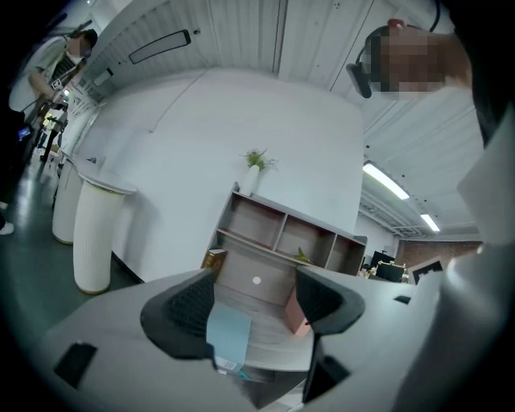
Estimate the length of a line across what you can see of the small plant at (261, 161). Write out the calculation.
Real size ≈ 12.9 cm
Opposite edges: (257, 149), (264, 169)
Size in the image = sqrt((264 - 257)^2 + (169 - 149)^2) = 21 px
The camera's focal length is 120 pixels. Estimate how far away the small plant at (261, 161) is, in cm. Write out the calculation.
Distance = focal length * real size / size in the image = 120 * 12.9 / 21 = 73.7 cm
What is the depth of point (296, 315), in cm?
47.2
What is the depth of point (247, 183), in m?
0.675
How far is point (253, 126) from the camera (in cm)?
84.8
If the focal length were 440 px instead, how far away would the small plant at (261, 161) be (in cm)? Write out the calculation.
Distance = focal length * real size / size in the image = 440 * 12.9 / 21 = 270.3 cm
